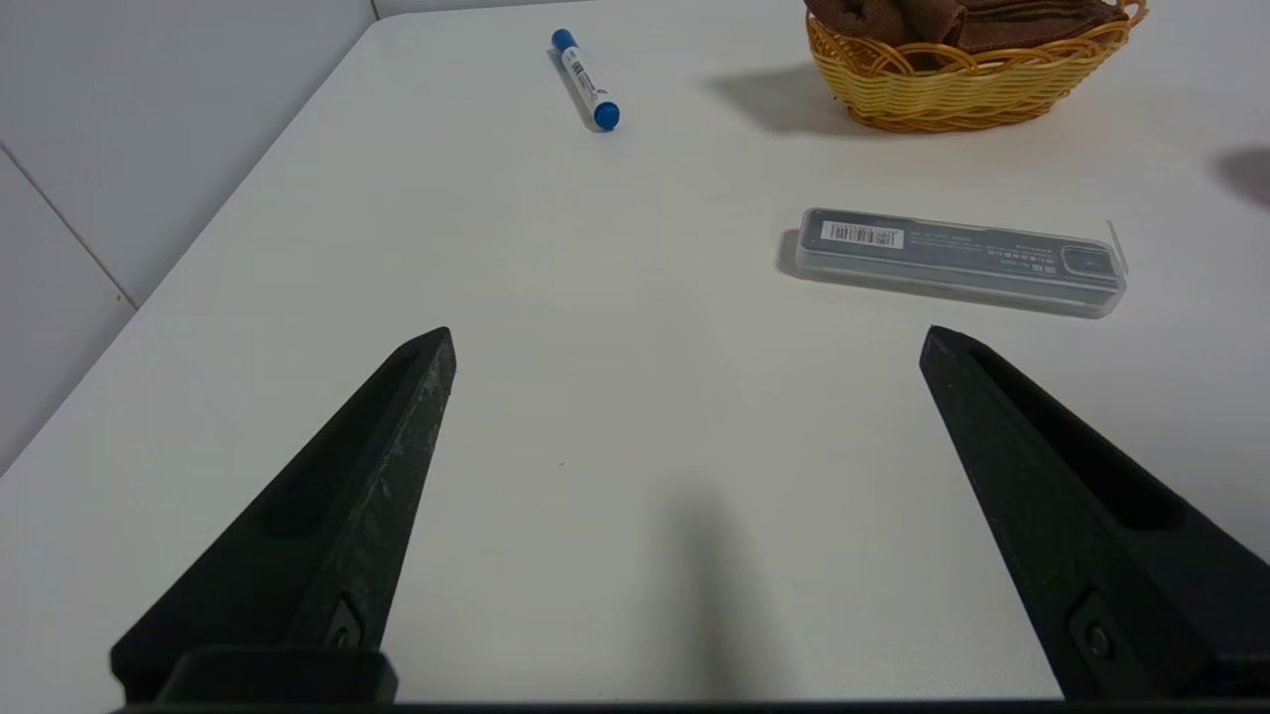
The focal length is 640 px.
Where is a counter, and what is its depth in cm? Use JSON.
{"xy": [635, 416], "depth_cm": 24.2}
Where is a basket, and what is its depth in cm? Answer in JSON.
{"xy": [967, 83], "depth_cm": 33.3}
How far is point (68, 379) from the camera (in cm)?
28.6
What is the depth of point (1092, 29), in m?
0.33
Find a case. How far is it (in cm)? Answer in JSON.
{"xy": [959, 261], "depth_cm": 26.6}
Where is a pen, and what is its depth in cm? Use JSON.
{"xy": [586, 78], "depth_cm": 41.6}
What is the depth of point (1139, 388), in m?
0.23
